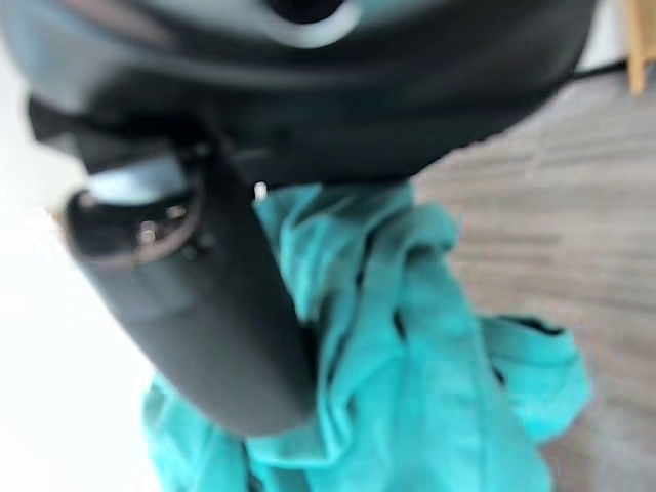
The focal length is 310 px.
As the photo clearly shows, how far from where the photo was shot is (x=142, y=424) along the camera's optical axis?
0.411ft

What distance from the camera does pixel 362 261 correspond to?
89 mm

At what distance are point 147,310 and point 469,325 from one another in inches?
3.15

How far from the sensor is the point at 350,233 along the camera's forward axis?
91mm

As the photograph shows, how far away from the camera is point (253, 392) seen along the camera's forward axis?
0.078 m

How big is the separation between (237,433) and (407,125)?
0.302ft

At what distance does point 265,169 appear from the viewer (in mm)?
78

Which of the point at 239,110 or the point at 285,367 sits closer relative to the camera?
the point at 239,110

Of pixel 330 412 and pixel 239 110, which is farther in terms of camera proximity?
pixel 330 412

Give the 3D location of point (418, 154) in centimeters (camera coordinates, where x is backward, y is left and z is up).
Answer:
(-8.0, -2.4, 2.6)

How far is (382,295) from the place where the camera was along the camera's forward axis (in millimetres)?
85

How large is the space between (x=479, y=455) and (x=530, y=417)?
0.060 meters

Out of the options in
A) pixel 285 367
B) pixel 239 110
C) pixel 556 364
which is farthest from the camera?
pixel 556 364

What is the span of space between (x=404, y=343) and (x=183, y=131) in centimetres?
7.3

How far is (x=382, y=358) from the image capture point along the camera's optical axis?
82 millimetres

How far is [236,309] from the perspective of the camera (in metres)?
0.068

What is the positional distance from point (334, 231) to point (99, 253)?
5.8cm

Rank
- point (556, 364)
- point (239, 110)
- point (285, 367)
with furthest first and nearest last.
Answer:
point (556, 364)
point (285, 367)
point (239, 110)

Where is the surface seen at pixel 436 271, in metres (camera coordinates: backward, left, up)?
(-0.089, -0.032, -0.004)

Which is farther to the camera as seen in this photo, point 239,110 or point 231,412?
point 231,412

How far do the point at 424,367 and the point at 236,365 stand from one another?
0.162 feet

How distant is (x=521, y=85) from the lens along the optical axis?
61mm

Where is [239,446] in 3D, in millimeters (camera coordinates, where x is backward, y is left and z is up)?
(-107, 30, -66)
